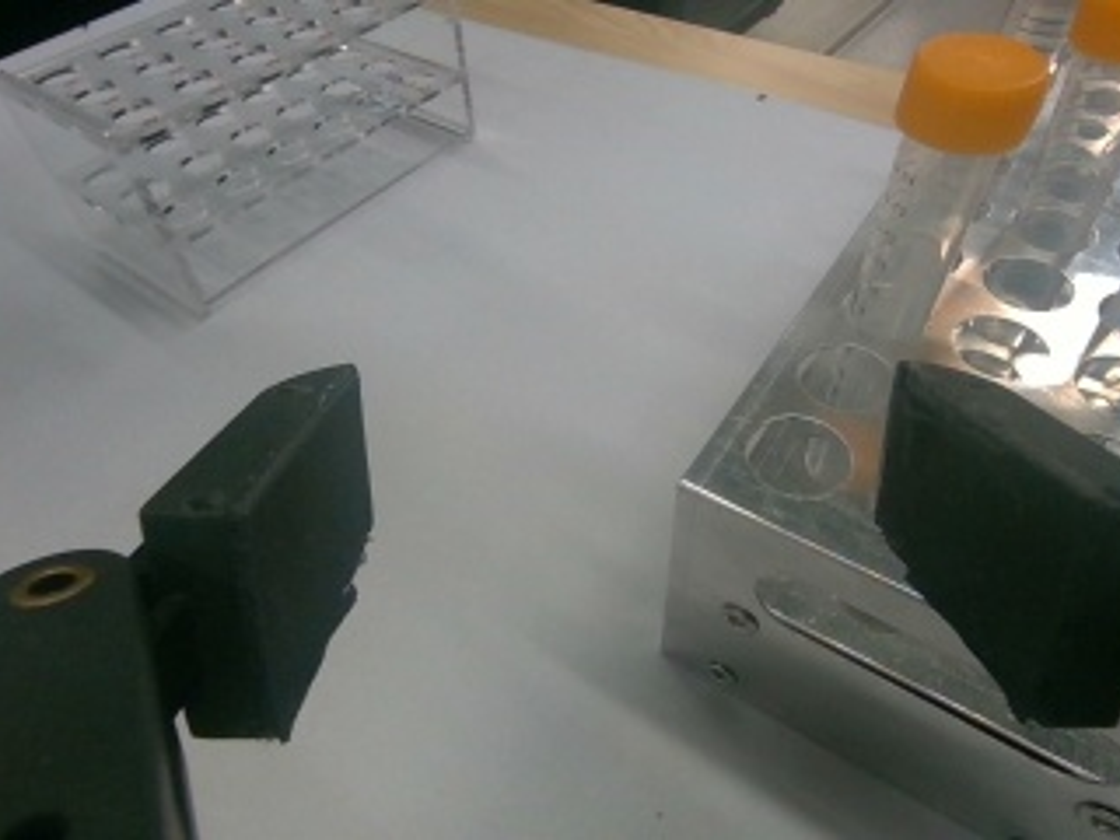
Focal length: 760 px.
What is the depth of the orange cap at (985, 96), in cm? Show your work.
Physical span ≈ 2.1 cm
Edge pixels: (908, 71), (1034, 113)
Apparent span = sqrt((1034 - 908)^2 + (113 - 71)^2) = 133 px
Distance = focal length * physical span / apparent span = 760 * 2.1 / 133 = 12.0 cm
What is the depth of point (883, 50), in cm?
190.4
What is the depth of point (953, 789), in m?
0.155
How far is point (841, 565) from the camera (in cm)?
12.6
